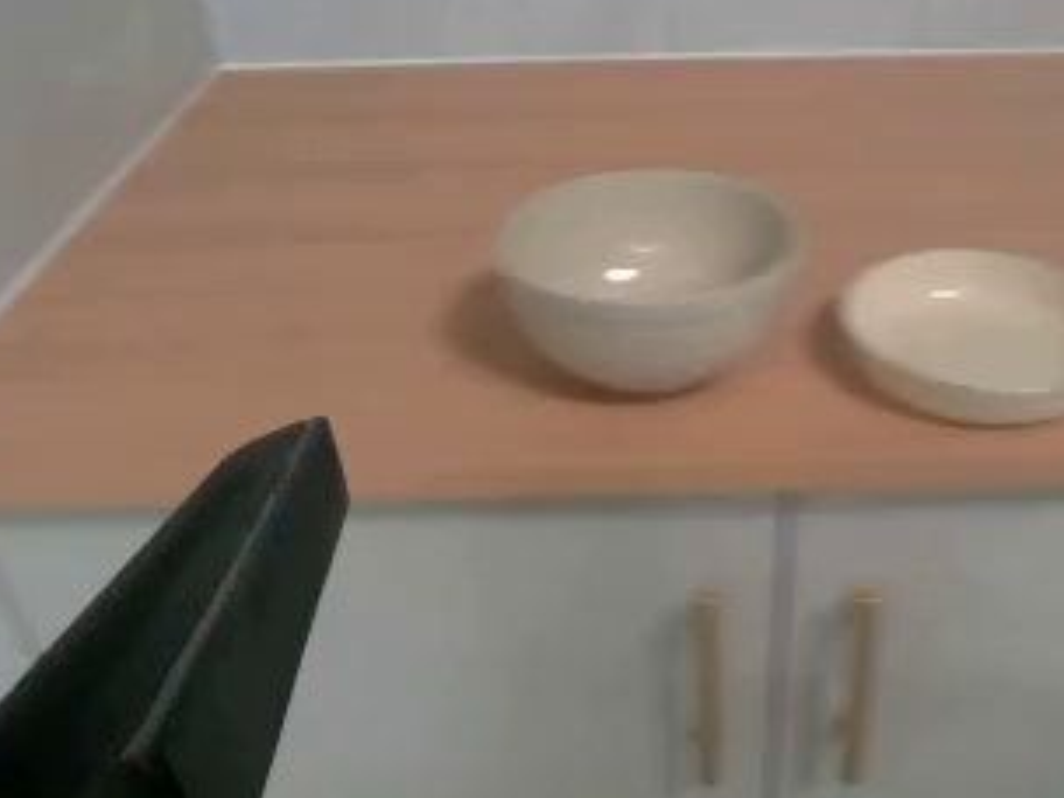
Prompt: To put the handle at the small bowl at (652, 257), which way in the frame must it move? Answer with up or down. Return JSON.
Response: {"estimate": "up"}

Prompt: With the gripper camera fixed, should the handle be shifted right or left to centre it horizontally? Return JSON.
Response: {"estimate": "left"}

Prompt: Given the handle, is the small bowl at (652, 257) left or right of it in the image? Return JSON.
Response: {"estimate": "left"}

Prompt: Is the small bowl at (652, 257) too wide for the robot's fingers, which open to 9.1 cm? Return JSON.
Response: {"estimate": true}

